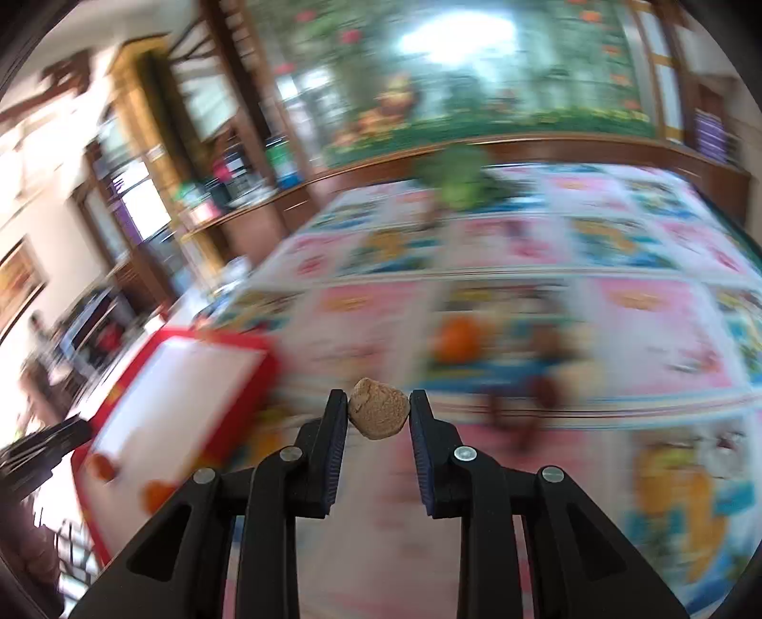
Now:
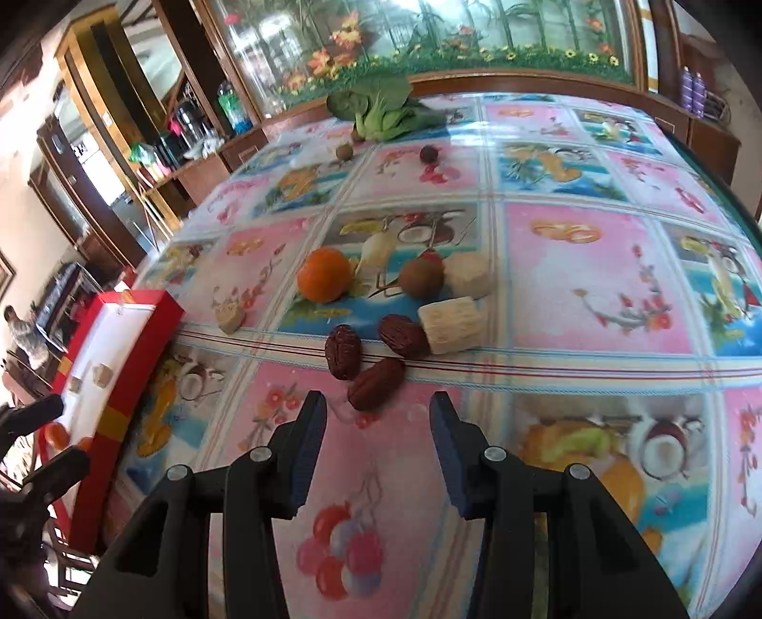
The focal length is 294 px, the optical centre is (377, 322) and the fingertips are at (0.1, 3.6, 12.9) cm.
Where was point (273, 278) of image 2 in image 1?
[387, 338]
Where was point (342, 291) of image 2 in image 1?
[472, 354]
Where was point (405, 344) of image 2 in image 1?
[545, 398]
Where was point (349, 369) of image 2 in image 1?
[511, 422]
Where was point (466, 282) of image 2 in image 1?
[578, 347]
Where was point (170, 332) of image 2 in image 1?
[266, 381]
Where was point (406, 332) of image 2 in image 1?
[547, 389]
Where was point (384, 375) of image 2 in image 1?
[537, 425]
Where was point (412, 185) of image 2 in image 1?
[506, 258]
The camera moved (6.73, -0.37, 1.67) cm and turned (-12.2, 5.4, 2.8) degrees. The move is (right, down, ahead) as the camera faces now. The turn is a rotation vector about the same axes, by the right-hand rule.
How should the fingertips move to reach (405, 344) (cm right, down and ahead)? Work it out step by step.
In image 1: (545, 398)
Lens distortion: too large to triangulate
Depth ≈ 13.5 cm
Right of the camera = (x − centre x) × depth / focal length = (405 − 377) × 13.5 / 294 = 1.3 cm
Down from the camera = (y − centre y) × depth / focal length = (344 − 322) × 13.5 / 294 = 1.0 cm
Offset = (right, down, depth) − fingertips = (1.3, 1.0, 13.5) − (0.1, 3.6, 12.9) = (1.2, -2.6, 0.6) cm
Would the fingertips close on that exact spot? no
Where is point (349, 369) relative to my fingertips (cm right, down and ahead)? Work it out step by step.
In image 1: (511, 422)
Lens distortion: too large to triangulate
Depth ≈ 13.9 cm
Right of the camera = (x − centre x) × depth / focal length = (349 − 377) × 13.9 / 294 = -1.3 cm
Down from the camera = (y − centre y) × depth / focal length = (369 − 322) × 13.9 / 294 = 2.2 cm
Offset = (right, down, depth) − fingertips = (-1.3, 2.2, 13.9) − (0.1, 3.6, 12.9) = (-1.4, -1.4, 1.0) cm
Would the fingertips close on that exact spot? maybe
